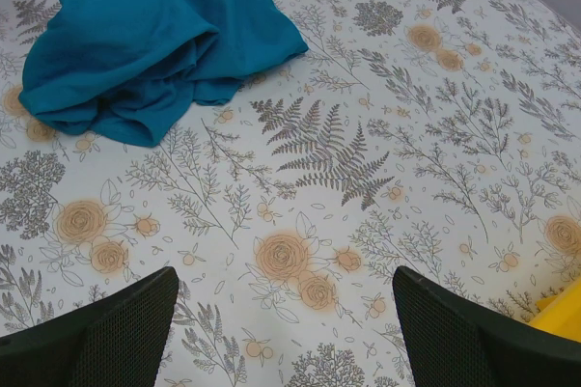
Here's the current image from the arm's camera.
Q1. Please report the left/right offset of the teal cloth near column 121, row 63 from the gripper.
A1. left: 13.7cm

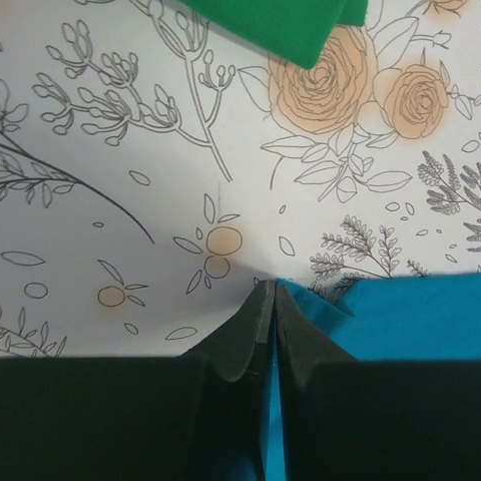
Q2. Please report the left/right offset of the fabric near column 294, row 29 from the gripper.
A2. right: 0.6cm

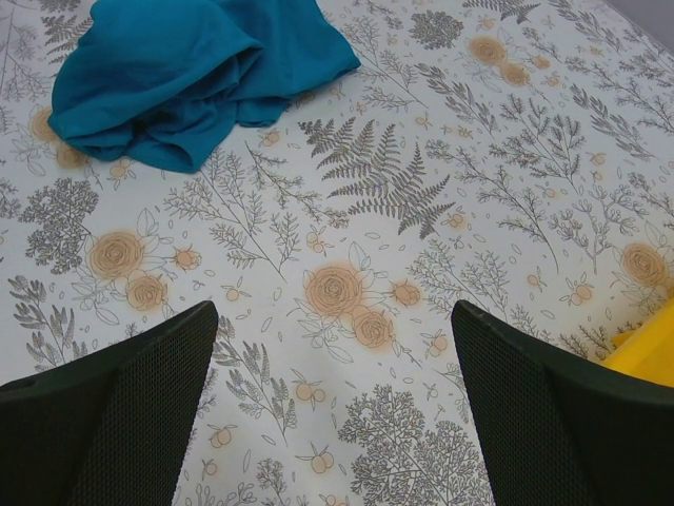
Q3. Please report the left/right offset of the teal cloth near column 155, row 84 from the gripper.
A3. left: 13.8cm

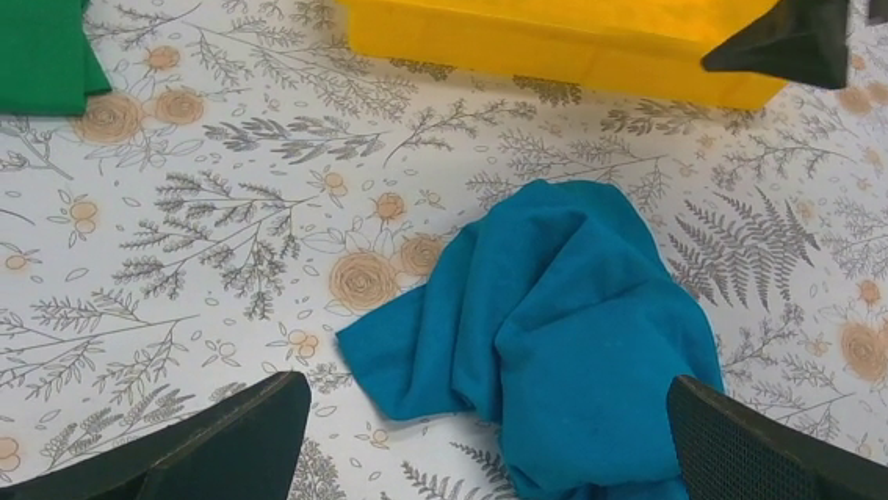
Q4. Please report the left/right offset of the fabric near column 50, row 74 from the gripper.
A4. left: 25.2cm

